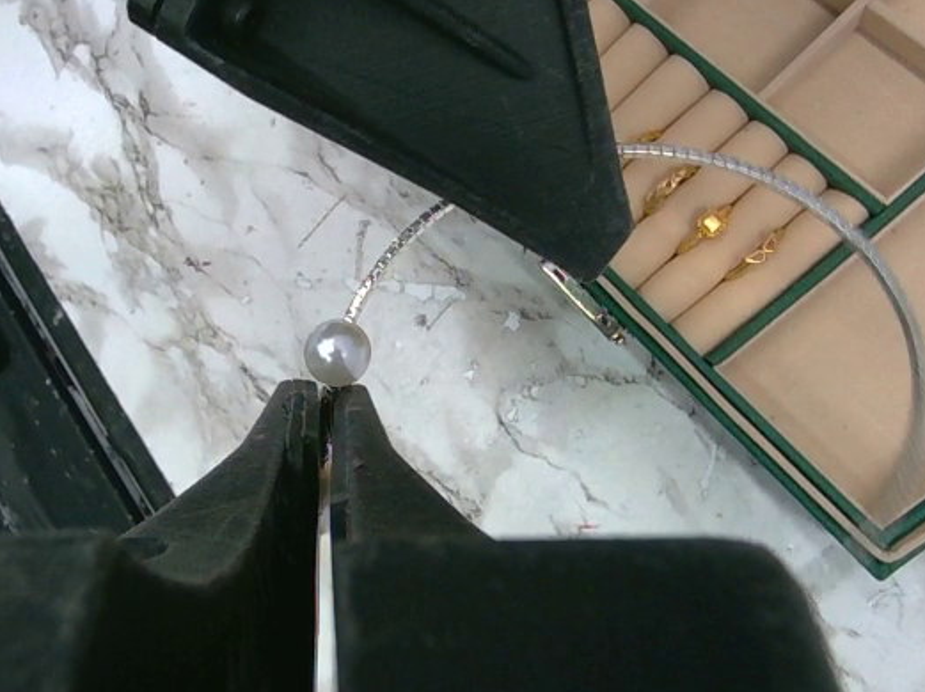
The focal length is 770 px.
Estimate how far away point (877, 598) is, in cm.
26.0
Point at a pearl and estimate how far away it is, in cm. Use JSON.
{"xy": [339, 352], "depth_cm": 14.4}
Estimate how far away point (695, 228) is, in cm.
23.7
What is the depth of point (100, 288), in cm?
39.2
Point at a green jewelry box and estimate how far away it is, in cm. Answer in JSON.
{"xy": [847, 15], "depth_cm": 22.5}
